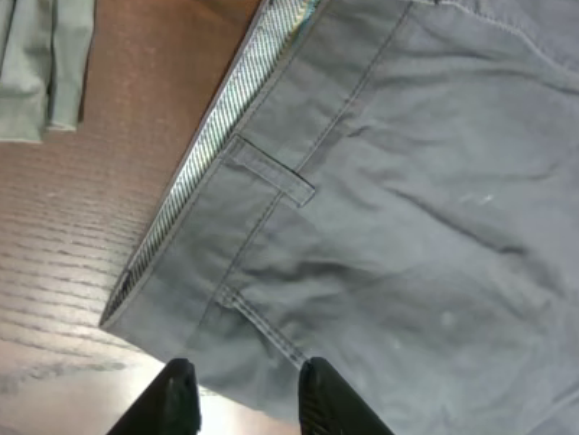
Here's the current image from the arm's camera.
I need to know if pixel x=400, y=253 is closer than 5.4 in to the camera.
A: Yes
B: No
B: No

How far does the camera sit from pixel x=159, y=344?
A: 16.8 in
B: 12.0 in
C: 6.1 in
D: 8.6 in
D: 8.6 in

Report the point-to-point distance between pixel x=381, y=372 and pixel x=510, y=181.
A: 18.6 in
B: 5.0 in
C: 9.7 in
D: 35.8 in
B: 5.0 in

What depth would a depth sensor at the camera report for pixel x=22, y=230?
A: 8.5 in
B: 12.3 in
A: 8.5 in

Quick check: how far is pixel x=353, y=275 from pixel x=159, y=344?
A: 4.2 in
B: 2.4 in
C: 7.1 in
A: 4.2 in

